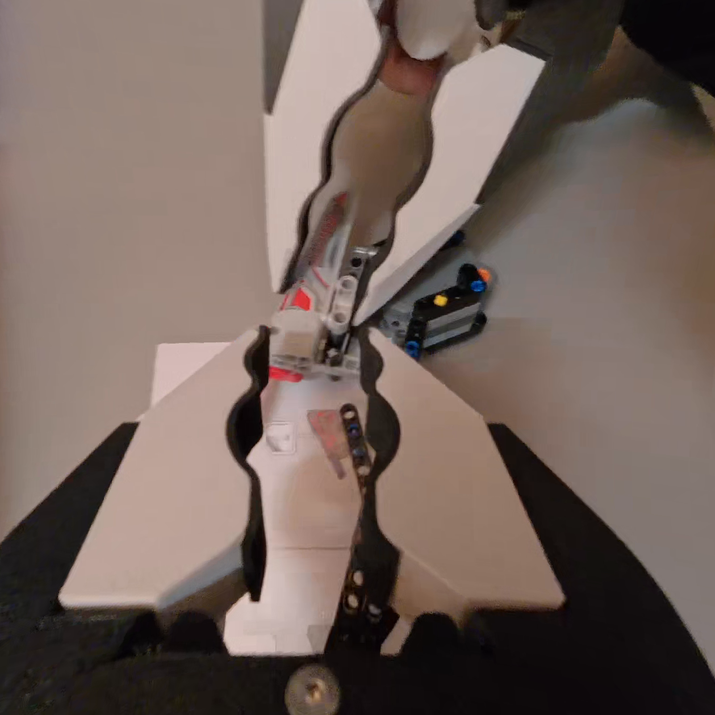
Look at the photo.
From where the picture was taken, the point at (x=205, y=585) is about 0.062 m away.
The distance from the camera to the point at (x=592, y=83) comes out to 0.279 m.
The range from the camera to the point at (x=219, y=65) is 0.282 m.
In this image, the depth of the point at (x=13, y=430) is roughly 0.214 m.
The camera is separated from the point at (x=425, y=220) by 0.161 m.
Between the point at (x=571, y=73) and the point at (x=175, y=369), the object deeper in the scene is the point at (x=175, y=369).
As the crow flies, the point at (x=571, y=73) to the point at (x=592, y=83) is 0.171 m.
